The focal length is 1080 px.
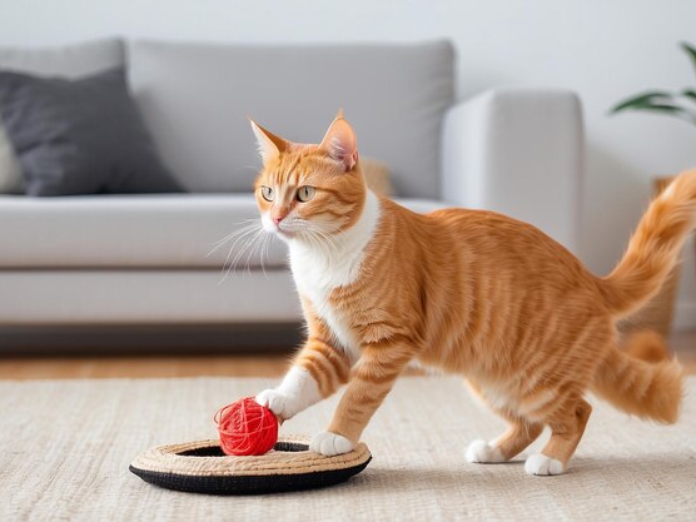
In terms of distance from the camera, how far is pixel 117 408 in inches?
92.5

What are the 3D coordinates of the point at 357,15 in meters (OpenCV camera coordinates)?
(0.04, -0.92, 4.04)

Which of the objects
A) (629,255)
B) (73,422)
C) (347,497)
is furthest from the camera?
(73,422)

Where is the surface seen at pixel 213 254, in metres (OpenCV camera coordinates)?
(-0.37, -0.02, 2.94)

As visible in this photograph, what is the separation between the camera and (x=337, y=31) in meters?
4.04

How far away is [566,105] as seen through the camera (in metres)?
2.91

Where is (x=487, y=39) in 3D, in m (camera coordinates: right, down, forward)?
(0.53, -0.84, 4.08)

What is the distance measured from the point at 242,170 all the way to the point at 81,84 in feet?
1.92

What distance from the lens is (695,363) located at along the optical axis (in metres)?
3.14

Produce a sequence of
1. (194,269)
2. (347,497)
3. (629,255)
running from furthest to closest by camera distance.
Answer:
(194,269) → (629,255) → (347,497)

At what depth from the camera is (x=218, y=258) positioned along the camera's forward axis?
2.95m

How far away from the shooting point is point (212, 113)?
11.9ft

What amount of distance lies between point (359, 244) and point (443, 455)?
455mm

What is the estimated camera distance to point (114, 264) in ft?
9.68

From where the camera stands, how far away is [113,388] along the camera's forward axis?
2625 mm

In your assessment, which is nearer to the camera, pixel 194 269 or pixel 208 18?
pixel 194 269

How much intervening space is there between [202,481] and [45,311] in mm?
1570

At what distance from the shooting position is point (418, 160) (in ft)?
12.0

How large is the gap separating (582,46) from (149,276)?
2.01 m

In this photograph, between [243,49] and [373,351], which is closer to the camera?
[373,351]

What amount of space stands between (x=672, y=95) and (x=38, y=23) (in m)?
2.27

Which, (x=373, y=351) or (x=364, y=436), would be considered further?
(x=364, y=436)

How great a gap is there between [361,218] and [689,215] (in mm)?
558
